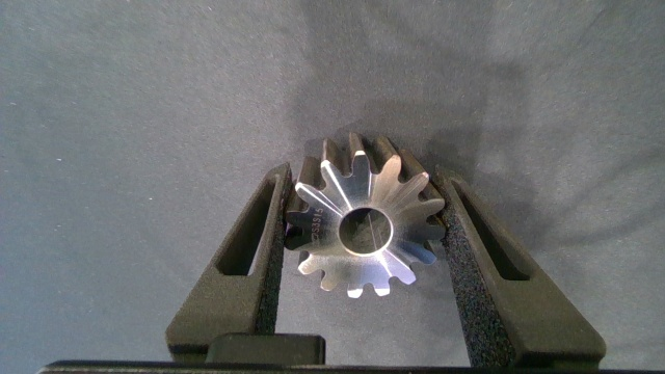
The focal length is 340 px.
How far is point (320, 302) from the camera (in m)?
0.169
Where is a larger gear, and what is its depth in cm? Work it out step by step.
Pixel: (366, 229)
Endpoints: (303, 171), (411, 262)
Size in the image = sqrt((411 - 303)^2 + (262 - 171)^2) = 141 px
Actual size ≈ 4.5 cm
Depth = focal length * actual size / size in the image = 340 * 4.5 / 141 = 10.9 cm
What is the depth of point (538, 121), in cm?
11.9
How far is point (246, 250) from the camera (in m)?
0.088
